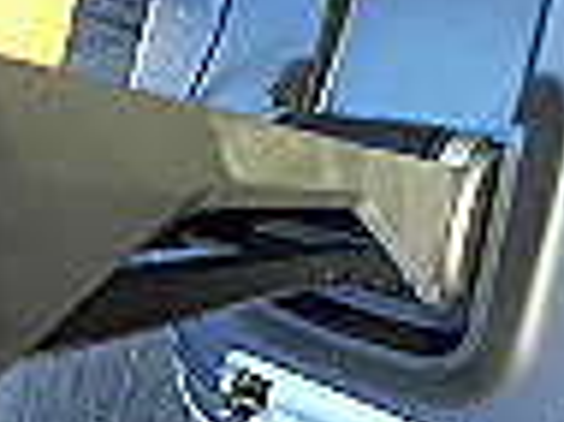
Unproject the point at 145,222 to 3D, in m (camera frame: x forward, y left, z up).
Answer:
(0.142, 0.036, -0.003)

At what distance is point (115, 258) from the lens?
0.447 ft

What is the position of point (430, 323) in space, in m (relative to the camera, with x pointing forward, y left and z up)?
(0.416, -0.121, -0.092)

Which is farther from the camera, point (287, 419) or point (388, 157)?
point (287, 419)

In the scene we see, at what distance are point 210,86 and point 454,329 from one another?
332mm

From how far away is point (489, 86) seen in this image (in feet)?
1.362

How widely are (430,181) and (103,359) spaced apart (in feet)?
3.171

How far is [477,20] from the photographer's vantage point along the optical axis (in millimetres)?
429

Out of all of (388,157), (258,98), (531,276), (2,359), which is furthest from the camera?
(258,98)

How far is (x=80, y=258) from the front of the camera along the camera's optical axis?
128 mm

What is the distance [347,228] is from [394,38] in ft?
0.848

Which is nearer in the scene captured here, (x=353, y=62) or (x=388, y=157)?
(x=388, y=157)

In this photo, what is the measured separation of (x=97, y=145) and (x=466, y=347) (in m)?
0.313

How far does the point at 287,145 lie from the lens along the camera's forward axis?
191 mm

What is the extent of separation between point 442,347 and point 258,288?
22.9cm

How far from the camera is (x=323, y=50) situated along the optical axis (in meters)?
0.480

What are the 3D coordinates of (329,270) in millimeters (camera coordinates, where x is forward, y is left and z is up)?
(252, -23, -29)

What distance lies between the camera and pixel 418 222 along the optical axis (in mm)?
292

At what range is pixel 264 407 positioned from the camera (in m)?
0.456

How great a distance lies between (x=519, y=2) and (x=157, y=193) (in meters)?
0.394

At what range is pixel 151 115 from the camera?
0.452ft

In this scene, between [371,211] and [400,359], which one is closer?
[371,211]

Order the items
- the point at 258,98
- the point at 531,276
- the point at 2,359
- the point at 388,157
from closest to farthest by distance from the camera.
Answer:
the point at 2,359 → the point at 388,157 → the point at 531,276 → the point at 258,98
